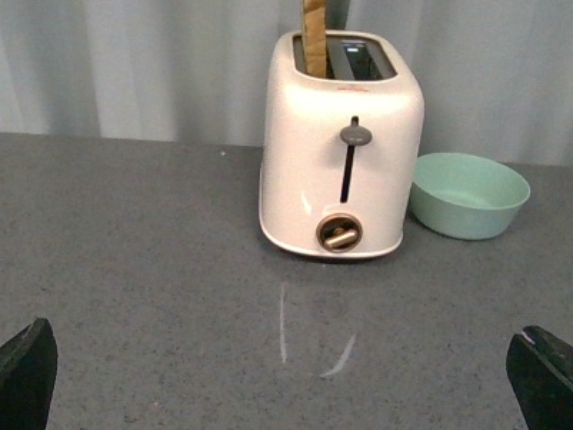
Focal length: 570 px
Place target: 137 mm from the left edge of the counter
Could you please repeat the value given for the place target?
137 mm
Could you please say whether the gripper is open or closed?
The gripper is open, with its two fingers far apart.
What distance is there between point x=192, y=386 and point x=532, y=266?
My estimate is 34.9 cm.
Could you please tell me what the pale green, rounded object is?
It is a bowl.
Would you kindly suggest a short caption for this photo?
Kitchen items on a grey speckled surface
